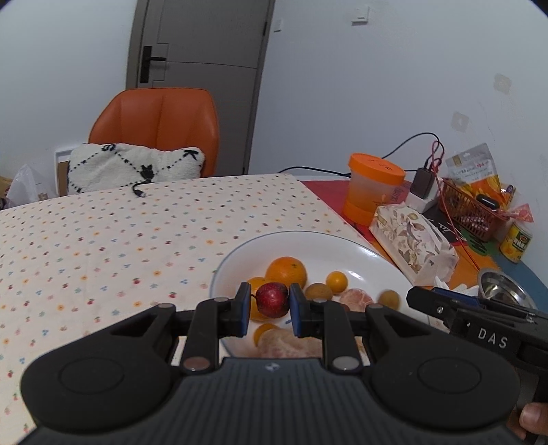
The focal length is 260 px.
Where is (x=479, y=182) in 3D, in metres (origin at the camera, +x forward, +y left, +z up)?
(0.498, -0.543, 0.120)

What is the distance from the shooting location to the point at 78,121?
3.556ft

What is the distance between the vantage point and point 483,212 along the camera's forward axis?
1.485 ft

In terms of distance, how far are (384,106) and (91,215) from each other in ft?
3.09

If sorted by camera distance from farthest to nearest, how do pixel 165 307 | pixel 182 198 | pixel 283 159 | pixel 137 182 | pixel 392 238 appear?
pixel 283 159
pixel 137 182
pixel 182 198
pixel 392 238
pixel 165 307

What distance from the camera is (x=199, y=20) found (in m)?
1.10

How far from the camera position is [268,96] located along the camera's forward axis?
1473 millimetres

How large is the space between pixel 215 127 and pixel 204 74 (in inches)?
36.11

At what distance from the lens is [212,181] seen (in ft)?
1.54

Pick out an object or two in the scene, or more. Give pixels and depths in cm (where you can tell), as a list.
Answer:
- white cushion [134, 166]: 66.6 cm
- yellow can [517, 241]
- snack pouch [474, 168]: 50.7 cm
- plate [308, 240]: 28.8 cm
- red fruit [272, 300]: 13.8 cm

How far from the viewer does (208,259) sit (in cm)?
28.3

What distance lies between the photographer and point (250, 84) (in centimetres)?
150.9

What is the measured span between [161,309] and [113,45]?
5.314ft

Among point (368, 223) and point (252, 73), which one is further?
point (252, 73)

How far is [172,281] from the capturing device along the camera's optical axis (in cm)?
24.6

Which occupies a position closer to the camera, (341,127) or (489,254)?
(489,254)

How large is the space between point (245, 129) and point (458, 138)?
1395 mm

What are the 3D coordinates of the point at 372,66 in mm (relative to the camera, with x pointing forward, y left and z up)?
(789, -387, 629)
